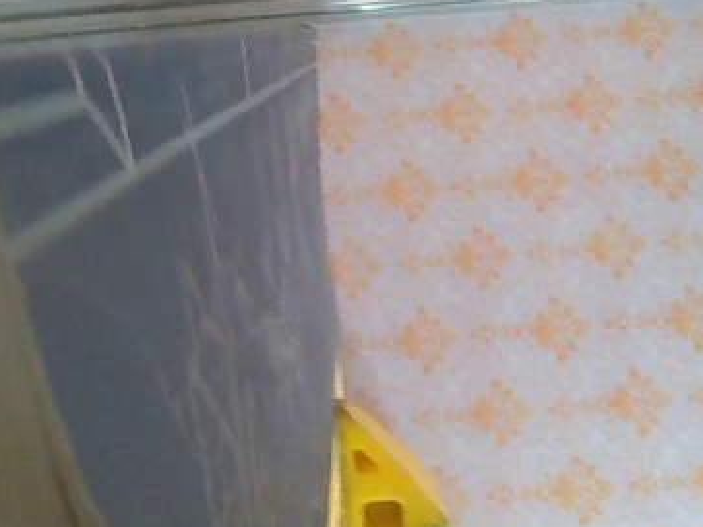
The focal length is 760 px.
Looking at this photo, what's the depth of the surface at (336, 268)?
Roughly 70.5 cm.

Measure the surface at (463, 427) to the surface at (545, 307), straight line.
Roughly 13.2 cm.

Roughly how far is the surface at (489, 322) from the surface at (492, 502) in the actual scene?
Roughly 15.8 cm.

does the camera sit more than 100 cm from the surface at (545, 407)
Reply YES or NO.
NO.

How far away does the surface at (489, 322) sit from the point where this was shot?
Roughly 69.8 cm.

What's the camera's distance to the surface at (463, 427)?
Roughly 67.7 cm.

